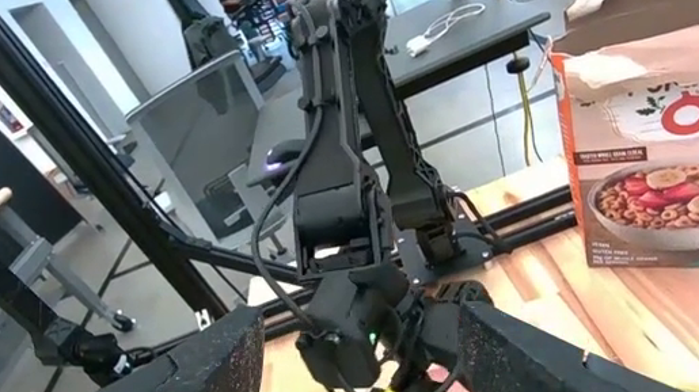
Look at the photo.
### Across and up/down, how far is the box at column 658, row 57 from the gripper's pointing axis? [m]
Right: 0.268 m, up: 0.071 m.

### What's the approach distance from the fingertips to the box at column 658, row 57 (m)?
Roughly 0.298 m.

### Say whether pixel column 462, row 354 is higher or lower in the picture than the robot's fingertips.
Lower.

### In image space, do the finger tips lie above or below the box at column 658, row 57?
Below.

